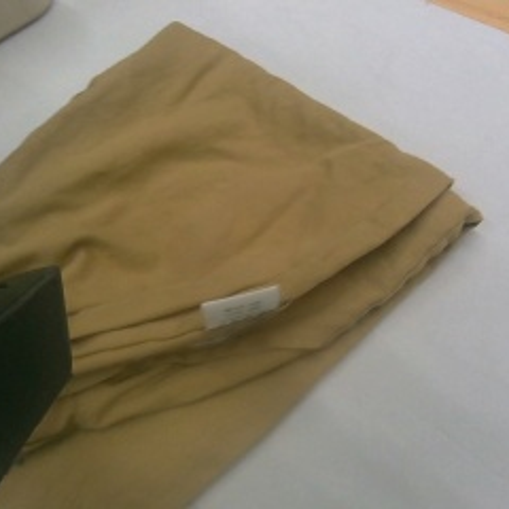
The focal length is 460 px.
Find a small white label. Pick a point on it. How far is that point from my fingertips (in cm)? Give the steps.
Where the fingertips would meet: pixel (290, 280), depth: about 11.2 cm
Small white label: pixel (244, 308), depth: about 15.1 cm
Forward = object depth - fingertip depth = 15.1 - 11.2 = 3.9 cm
Right of the fingertips: about -1.2 cm
Down from the fingertips: about 1.1 cm
Total distance = sqrt(forward^2 + right^2 + down^2) = sqrt(3.9^2 + (-1.2)^2 + 1.1^2) = 4.2 cm
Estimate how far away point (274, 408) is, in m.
0.173
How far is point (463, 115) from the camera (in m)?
0.243
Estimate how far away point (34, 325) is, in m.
0.077
